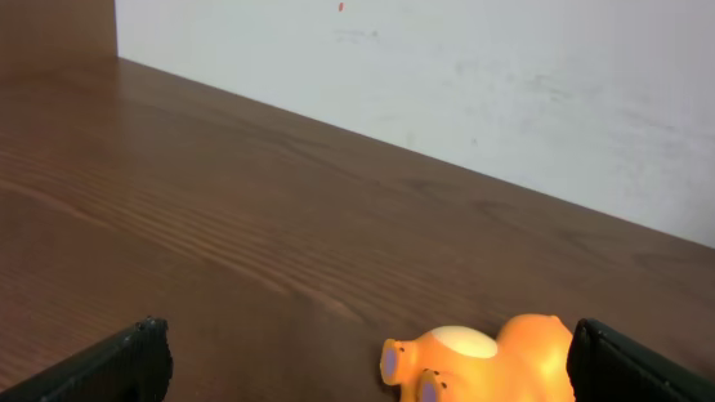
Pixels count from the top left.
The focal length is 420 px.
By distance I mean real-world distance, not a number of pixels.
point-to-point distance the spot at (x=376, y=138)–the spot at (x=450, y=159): 113 mm.
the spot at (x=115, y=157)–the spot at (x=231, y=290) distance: 229 mm.
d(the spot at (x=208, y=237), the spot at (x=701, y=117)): 580 mm.
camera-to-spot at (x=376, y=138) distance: 627 mm.
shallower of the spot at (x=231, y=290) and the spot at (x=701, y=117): The spot at (x=231, y=290).
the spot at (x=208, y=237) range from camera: 367 mm.
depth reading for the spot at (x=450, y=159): 610 mm.
